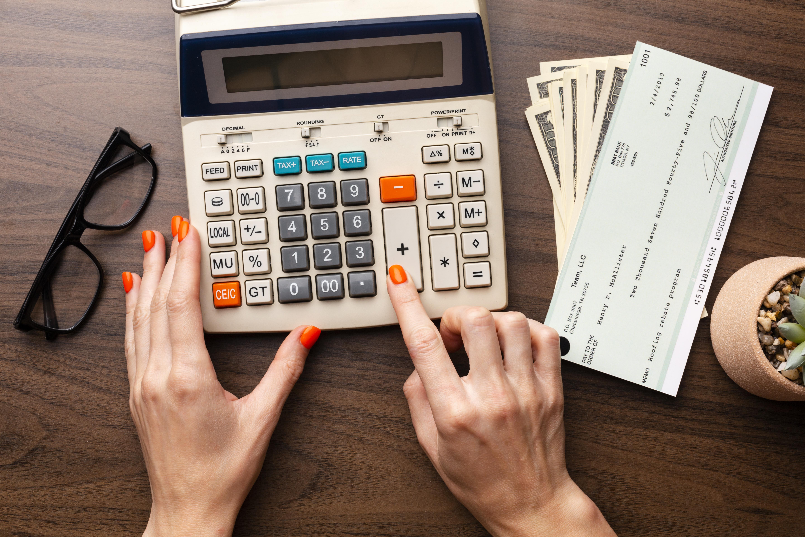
Which would be longer on a tape measure, the black eyeglasses located at (67,249) or the bank check located at (656,218)? Answer in JSON. -> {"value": "bank check"}
What is the true length of the navy blue calculator bezel located at (333,32), not its size in pixels? (in cm) Answer in JSON. -> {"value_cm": 18.0}
Distance between the bank check located at (656,218) and the navy blue calculator bezel located at (333,32) please
(in cm) Answer in JSON. -> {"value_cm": 22.8}
Along whichever side is longest, how long is the eyeglass lens located at (67,290)? (in cm) Answer in JSON. -> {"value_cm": 5.3}
